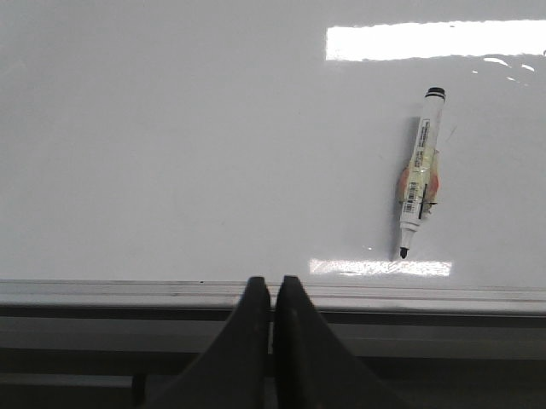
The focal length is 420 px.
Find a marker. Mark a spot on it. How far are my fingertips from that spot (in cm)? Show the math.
Where the fingertips would meet: at (271, 306), depth ≈ 11.6 cm
Marker: at (420, 175), depth ≈ 31.7 cm
Ahead = object depth − fingertip depth = 31.7 − 11.6 = 20.1 cm
Right of the fingertips ≈ 11.0 cm
Down from the fingertips ≈ -4.2 cm
Straight-line distance = √(ahead² + right² + down²) = √(20.1² + 11.0² + (-4.2)²) = 23.3 cm
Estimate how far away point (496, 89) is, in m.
0.359
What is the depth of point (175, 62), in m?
0.369
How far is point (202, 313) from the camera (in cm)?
31.8
